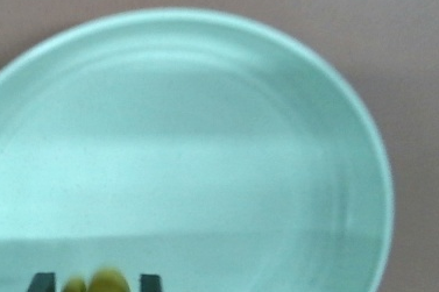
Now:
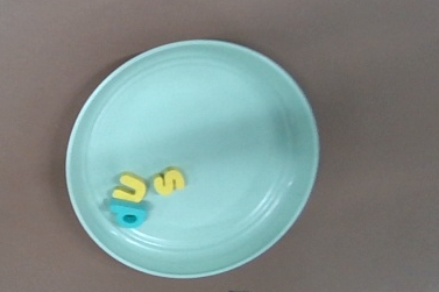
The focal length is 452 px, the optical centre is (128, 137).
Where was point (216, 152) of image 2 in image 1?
[205, 236]
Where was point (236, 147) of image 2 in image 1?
[242, 233]
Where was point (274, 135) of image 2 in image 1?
[309, 228]
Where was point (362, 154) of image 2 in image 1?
[425, 284]
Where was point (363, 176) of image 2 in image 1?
out of view
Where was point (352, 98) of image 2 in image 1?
[437, 193]
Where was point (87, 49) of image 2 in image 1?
out of view
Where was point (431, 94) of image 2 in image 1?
out of view
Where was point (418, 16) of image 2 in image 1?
out of view
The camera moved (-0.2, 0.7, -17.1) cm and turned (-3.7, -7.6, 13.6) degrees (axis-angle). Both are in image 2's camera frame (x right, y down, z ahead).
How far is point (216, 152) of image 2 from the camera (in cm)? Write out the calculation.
In image 1: (205, 236)
Lens distortion: small
Corrected for the turn = (205, 236) rotated by (3.7, 7.6, -13.6) degrees = (285, 180)
Parallax in x = 285 - 216 = 69 px
Pixels from centre = 285 - 128 = 157 px
Depth = (focal length * move right - pixels from centre * move ahead) / parallax = (452 * (-0.2) - 157 * (-17.1)) / 69 = (-90.4 - (-2684.7)) / 69 = 2594.3 / 69 = 37.6 cm
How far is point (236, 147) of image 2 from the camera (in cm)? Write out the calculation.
In image 1: (242, 233)
Lens distortion: small
Corrected for the turn = (242, 233) rotated by (3.7, 7.6, -13.6) degrees = (323, 169)
Parallax in x = 323 - 236 = 87 px
Pixels from centre = 323 - 128 = 195 px
Depth = (focal length * move right - pixels from centre * move ahead) / parallax = (452 * (-0.2) - 195 * (-17.1)) / 87 = (-90.4 - (-3334.5)) / 87 = 3244.1 / 87 = 37.3 cm
